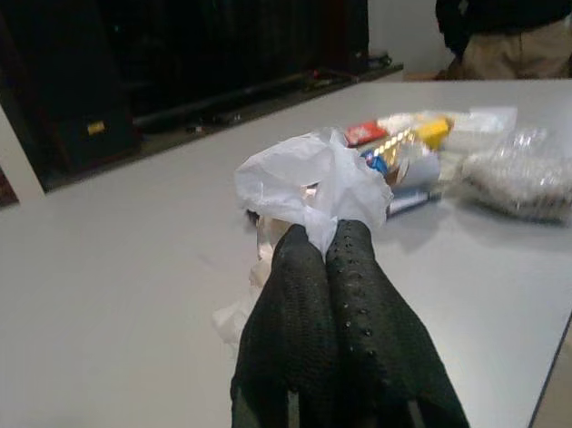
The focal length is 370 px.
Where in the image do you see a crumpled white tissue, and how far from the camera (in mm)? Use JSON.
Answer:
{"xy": [308, 179], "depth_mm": 100}

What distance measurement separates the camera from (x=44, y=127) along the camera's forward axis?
1.014 metres

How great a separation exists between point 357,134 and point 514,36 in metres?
0.972

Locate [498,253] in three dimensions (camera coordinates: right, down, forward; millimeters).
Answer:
(176, 33, 304)

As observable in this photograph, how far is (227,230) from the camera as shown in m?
0.409

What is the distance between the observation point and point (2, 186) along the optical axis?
0.962 meters

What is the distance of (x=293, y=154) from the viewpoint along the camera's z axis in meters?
0.101

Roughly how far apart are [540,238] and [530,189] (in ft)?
0.143

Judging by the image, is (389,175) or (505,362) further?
(389,175)

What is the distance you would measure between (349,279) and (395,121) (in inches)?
18.10

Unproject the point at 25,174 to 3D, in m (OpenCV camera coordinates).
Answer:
(-0.679, -0.103, 0.964)

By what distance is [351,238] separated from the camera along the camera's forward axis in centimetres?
8.8

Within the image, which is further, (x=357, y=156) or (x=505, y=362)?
(x=505, y=362)

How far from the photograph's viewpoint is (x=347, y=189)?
99 millimetres

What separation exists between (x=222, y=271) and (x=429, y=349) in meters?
0.291

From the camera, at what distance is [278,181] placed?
10.1cm

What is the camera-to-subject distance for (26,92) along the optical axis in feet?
3.172

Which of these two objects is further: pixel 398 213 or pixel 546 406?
pixel 398 213
